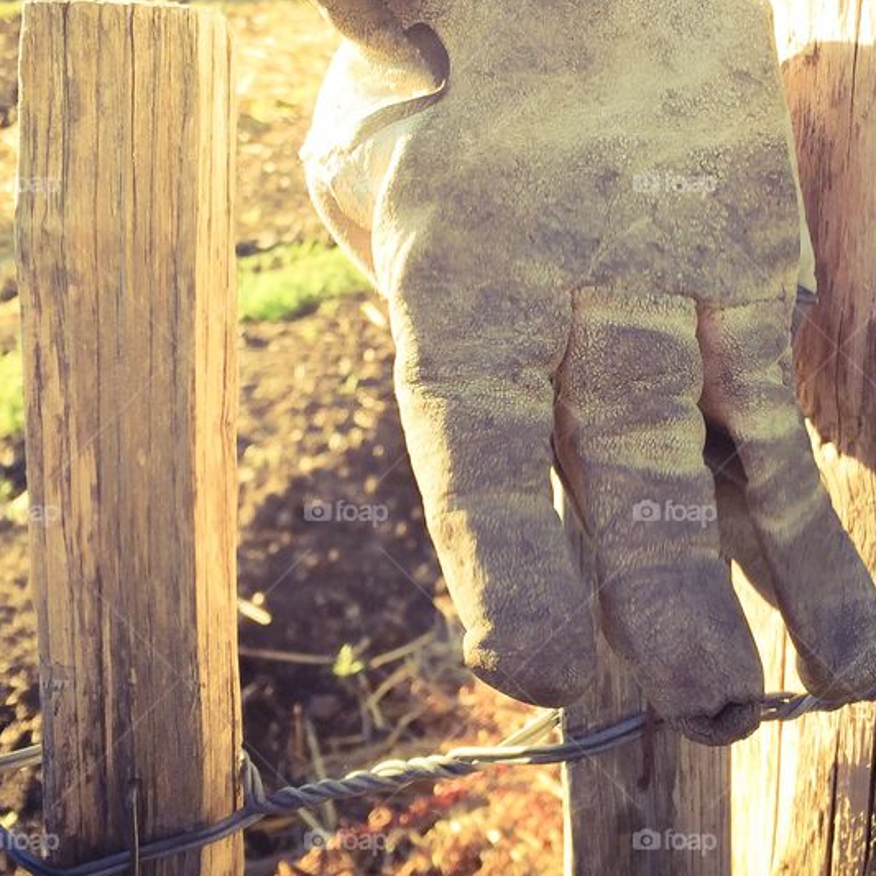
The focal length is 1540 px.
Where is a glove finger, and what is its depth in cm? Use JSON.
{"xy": [654, 510], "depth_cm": 33.0}
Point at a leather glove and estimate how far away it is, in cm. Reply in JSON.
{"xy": [557, 267], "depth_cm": 33.3}
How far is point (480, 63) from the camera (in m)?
0.337
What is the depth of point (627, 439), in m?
0.332
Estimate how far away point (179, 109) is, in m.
0.340
